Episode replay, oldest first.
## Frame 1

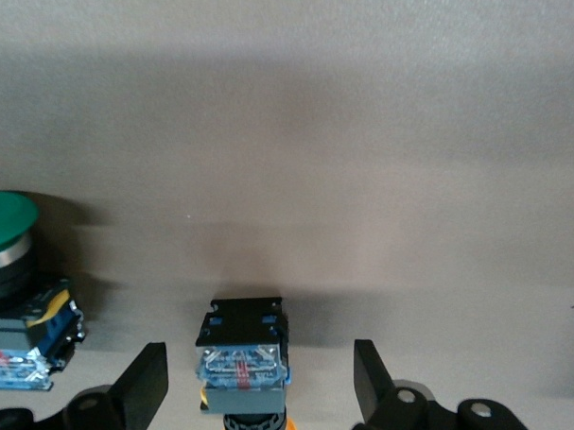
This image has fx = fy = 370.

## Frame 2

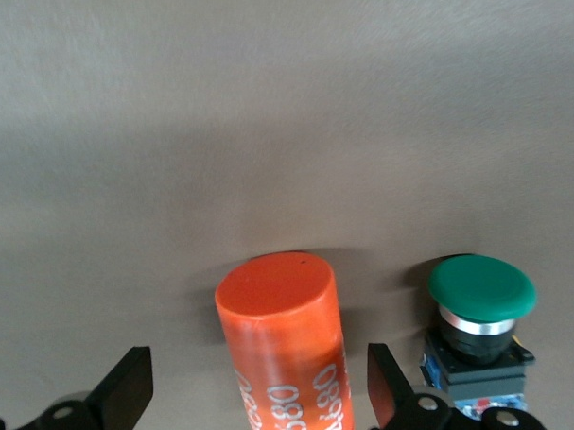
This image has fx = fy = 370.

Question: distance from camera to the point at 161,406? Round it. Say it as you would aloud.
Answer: nineteen centimetres

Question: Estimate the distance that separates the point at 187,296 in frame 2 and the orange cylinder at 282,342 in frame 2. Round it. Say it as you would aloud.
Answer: six centimetres

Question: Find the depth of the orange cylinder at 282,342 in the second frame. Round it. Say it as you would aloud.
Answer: twelve centimetres

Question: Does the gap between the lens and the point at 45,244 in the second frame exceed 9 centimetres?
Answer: yes

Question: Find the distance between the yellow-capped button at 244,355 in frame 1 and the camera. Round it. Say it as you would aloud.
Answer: fourteen centimetres

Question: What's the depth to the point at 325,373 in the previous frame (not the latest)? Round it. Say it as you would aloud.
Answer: eighteen centimetres

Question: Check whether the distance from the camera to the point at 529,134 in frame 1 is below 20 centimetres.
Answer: yes

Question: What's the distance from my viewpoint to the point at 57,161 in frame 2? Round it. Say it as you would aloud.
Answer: fourteen centimetres

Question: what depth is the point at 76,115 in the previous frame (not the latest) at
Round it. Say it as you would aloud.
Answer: thirteen centimetres

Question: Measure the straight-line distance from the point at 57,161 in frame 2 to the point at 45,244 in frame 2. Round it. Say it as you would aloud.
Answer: four centimetres

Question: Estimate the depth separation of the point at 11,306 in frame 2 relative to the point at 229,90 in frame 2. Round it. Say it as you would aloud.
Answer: three centimetres

